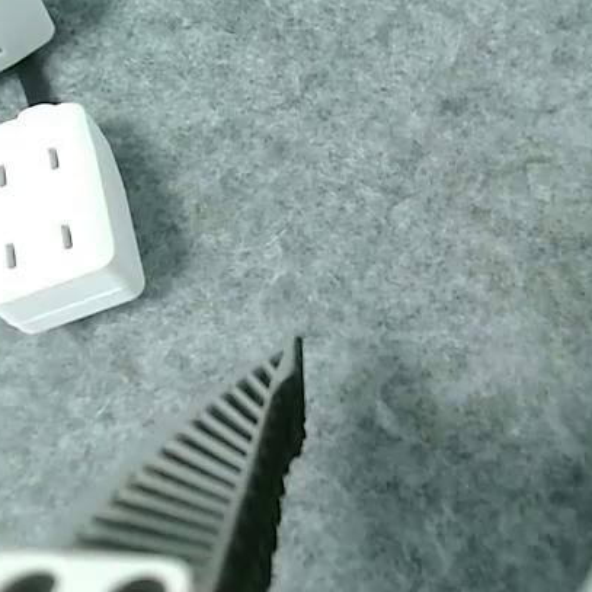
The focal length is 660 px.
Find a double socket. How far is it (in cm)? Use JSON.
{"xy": [51, 217], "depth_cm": 14.2}
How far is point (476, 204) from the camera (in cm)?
16.0
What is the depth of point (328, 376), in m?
0.154
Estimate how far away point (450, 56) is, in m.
0.169
